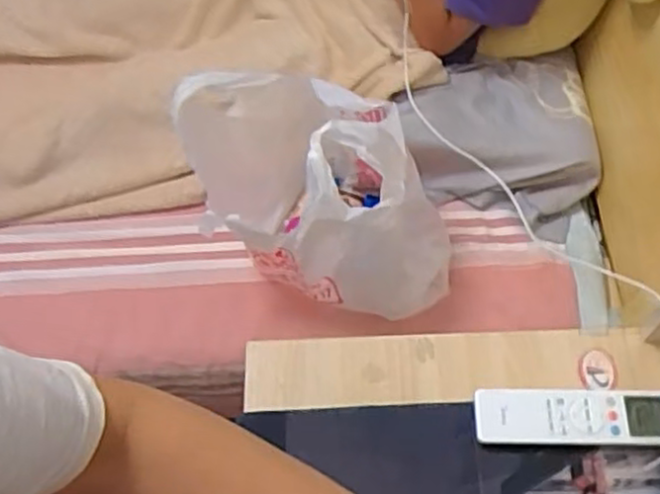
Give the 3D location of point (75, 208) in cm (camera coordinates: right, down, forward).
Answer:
(-37.4, -5.6, 110.0)

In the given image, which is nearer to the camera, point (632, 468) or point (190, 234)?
point (632, 468)

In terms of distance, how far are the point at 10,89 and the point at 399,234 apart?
70.1 centimetres

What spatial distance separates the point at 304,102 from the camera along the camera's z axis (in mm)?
984

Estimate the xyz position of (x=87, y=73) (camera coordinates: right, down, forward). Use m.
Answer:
(-0.390, -0.280, 1.204)

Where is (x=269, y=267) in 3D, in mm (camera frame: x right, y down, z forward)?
(-80, 27, 976)

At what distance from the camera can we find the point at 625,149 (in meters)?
1.035

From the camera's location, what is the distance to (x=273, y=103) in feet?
3.255

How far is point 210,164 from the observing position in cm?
104.7

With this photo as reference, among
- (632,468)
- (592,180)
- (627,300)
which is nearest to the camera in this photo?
(632,468)

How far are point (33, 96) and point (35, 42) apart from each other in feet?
0.340

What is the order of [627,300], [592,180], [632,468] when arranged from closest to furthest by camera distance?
[632,468] → [627,300] → [592,180]

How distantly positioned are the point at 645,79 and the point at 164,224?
2.371 feet

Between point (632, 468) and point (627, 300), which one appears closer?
point (632, 468)

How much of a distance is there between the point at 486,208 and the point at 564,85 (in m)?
0.235

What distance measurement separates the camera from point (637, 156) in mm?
1014

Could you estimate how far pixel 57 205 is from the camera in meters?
1.099

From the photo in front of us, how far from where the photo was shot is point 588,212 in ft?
3.665

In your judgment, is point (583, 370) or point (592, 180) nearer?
point (583, 370)

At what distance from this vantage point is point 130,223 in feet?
3.612

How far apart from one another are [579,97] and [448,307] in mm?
401

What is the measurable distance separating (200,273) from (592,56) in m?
0.682

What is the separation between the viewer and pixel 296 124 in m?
1.004
